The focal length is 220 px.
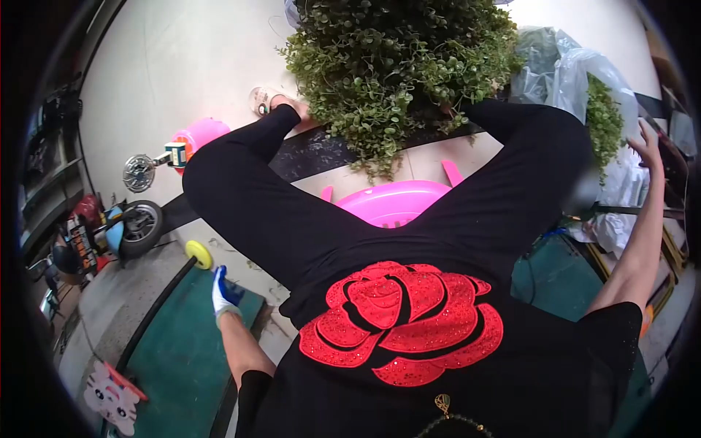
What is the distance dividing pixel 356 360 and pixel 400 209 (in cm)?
34.7

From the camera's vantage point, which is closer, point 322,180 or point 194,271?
point 322,180

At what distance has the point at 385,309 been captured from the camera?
203 mm

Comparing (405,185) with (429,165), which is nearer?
(405,185)

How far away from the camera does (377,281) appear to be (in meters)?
0.248

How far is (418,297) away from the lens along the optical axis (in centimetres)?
20.6

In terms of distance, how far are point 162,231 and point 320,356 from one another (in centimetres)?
138.1

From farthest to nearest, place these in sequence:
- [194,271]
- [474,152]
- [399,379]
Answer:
[194,271] > [474,152] > [399,379]

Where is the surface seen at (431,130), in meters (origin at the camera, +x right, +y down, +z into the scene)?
(0.204, -0.249, 0.615)

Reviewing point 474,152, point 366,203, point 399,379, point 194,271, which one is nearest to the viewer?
point 399,379

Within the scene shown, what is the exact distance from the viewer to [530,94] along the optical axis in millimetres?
430

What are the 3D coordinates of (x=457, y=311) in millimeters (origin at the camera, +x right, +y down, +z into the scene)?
(88, 90, 180)

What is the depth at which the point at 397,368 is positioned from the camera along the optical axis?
5.82 inches

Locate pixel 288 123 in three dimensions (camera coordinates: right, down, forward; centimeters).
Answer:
(-18.5, -22.6, 50.2)

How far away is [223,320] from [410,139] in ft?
2.333

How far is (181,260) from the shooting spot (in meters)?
0.992

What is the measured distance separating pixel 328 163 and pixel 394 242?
0.474 m

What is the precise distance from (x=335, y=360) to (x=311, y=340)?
3.4cm

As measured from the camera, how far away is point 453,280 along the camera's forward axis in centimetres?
21.5

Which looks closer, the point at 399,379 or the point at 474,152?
the point at 399,379

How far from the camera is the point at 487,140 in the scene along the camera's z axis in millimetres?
631

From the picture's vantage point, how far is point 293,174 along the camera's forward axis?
2.442ft

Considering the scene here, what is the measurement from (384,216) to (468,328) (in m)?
0.335
